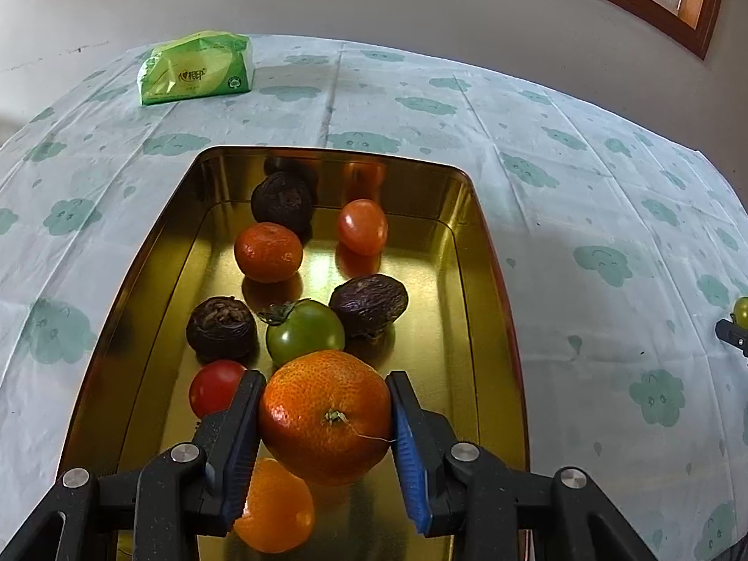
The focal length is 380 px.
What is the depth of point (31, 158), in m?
0.32
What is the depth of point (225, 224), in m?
0.25
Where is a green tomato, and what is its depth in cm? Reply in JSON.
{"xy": [309, 329], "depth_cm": 16.7}
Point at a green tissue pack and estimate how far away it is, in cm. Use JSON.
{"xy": [207, 61], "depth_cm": 35.5}
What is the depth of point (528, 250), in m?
0.25
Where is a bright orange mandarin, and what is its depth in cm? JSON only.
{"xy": [326, 414], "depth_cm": 9.1}
